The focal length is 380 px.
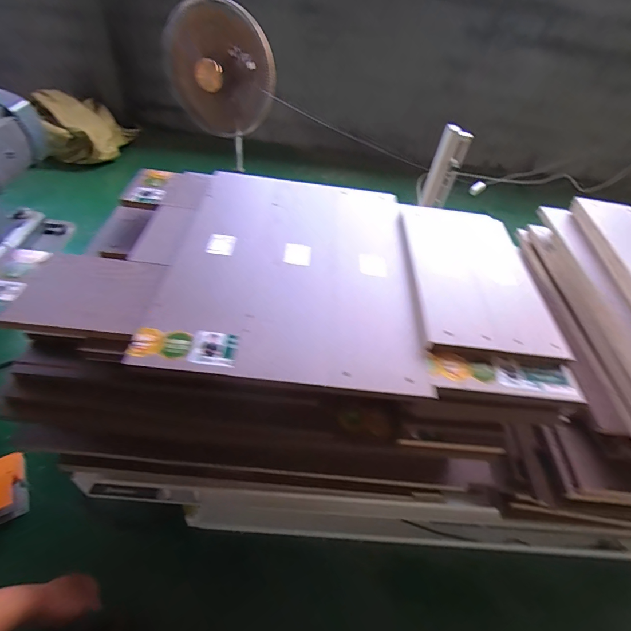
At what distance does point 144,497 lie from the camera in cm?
112.1

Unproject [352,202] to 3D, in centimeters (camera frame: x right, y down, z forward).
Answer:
(8.9, -27.2, 91.6)

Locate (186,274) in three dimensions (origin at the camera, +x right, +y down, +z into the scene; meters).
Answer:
(-0.234, -0.074, 0.689)

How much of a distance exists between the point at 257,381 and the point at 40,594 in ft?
1.344

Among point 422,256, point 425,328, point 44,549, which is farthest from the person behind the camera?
point 44,549

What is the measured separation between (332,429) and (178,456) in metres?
0.301

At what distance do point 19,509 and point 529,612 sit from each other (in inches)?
70.25

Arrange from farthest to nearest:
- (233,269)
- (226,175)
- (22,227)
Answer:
1. (22,227)
2. (226,175)
3. (233,269)

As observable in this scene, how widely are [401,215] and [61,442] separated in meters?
0.863

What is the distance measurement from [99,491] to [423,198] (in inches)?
56.18

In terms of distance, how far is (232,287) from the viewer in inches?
26.40

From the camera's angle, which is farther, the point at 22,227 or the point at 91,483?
the point at 22,227

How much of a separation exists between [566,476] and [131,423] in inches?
31.93

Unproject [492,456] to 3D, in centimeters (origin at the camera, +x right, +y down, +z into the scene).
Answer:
(33.2, 26.4, 70.9)

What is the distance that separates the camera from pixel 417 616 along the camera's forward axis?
4.547ft

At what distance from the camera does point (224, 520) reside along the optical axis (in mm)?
1247

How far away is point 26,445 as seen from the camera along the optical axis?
2.381ft

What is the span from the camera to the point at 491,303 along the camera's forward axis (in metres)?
0.696

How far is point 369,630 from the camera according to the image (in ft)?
4.568

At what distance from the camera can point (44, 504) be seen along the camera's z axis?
1.315 m

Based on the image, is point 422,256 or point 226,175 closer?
point 422,256

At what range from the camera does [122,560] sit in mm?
1345

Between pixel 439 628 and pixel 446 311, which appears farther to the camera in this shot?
pixel 439 628
